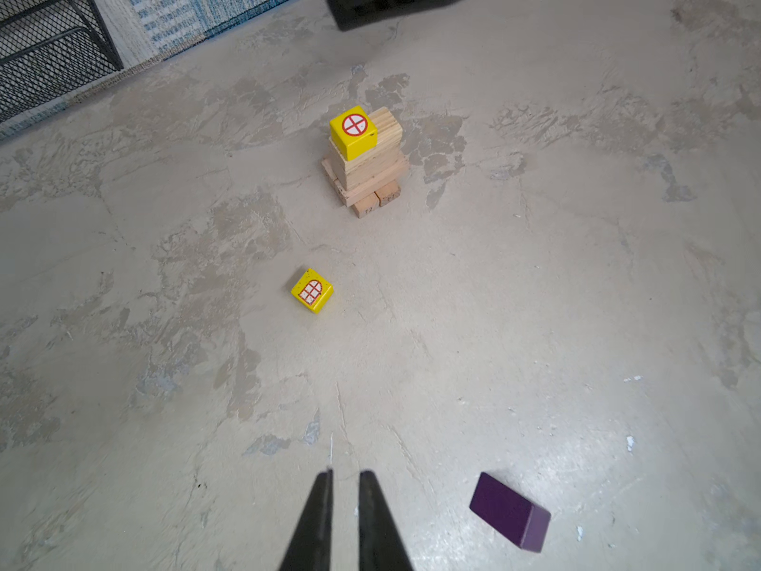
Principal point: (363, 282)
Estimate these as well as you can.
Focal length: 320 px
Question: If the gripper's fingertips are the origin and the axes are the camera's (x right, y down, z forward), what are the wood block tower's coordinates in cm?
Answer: (1.9, -14.6, 19.7)

